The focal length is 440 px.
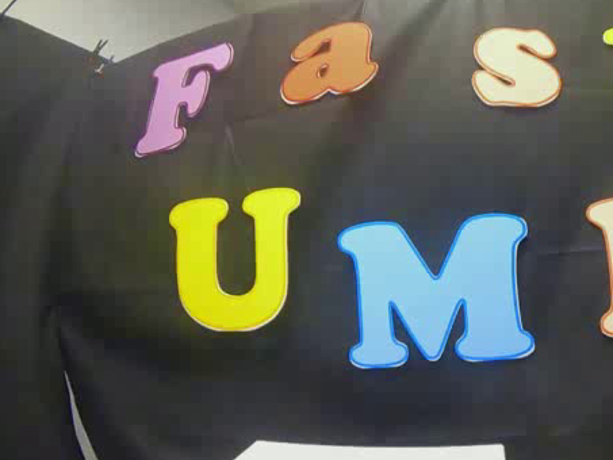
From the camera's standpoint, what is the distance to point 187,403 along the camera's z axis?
0.903 meters

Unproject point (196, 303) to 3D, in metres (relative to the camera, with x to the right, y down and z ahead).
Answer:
(-0.244, 0.160, 0.924)

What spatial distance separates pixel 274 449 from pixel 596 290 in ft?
2.063

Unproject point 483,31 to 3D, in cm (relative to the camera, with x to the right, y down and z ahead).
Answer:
(31.6, -50.4, 82.6)

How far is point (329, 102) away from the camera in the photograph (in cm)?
90.5

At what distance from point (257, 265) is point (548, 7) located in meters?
0.885

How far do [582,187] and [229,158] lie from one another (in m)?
0.723

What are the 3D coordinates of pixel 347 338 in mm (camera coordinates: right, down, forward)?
(68, 223, 787)

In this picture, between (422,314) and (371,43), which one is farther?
(371,43)

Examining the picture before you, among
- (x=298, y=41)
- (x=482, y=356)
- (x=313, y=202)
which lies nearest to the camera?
(x=482, y=356)

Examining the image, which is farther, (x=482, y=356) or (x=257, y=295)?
(x=257, y=295)

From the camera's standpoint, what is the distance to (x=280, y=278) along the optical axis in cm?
85.9

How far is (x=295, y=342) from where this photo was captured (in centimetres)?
82.4

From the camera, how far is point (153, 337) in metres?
0.957

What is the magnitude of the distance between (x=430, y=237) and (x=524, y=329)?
0.250 m

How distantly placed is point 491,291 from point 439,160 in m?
0.295

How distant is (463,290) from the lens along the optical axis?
723mm

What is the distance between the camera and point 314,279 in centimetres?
83.2

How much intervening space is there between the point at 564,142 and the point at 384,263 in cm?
42.3

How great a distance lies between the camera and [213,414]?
2.870 ft

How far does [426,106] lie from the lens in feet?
2.704

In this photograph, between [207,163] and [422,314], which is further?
[207,163]

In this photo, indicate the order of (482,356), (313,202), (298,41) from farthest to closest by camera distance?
(298,41), (313,202), (482,356)
